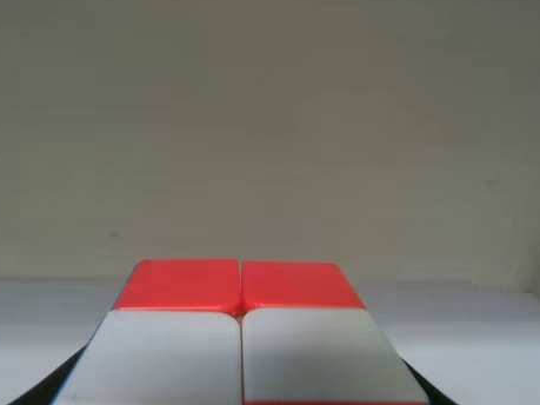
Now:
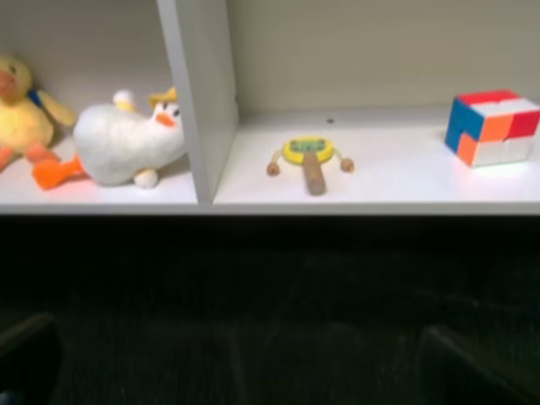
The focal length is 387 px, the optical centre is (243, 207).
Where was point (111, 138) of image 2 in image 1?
out of view
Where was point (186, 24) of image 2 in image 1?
out of view
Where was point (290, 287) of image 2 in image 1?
out of view
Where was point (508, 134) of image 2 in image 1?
out of view
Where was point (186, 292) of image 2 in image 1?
out of view
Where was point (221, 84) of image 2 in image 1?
out of view
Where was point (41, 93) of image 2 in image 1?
out of view
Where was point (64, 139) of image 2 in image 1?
out of view
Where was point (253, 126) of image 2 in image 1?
out of view
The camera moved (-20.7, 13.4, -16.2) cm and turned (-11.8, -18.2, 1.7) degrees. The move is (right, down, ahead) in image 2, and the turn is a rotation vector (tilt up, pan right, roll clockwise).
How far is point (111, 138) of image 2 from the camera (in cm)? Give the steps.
In image 1: out of view, so can't triangulate
Depth by eye ≈ 34.6 cm
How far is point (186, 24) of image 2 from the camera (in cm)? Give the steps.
In image 1: out of view, so can't triangulate
Depth by eye ≈ 27.1 cm
